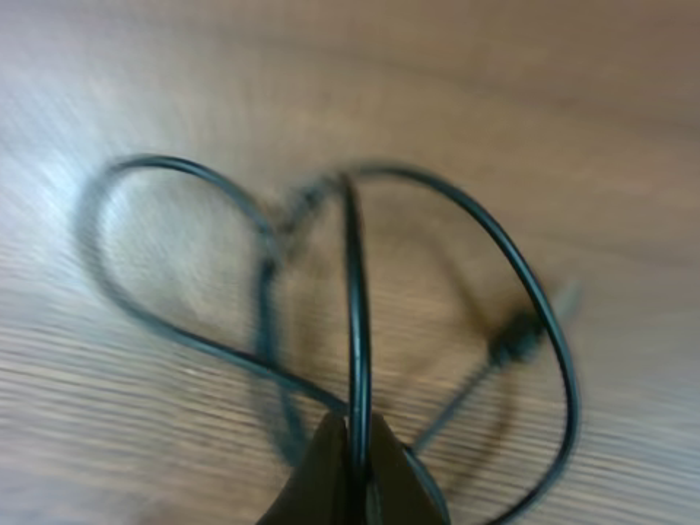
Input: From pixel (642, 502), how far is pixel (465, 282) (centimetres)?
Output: About 8 cm
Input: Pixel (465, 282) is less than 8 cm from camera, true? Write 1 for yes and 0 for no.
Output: 0
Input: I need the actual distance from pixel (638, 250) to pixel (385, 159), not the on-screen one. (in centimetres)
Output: About 8 cm
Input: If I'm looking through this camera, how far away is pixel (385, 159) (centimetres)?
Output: About 15 cm
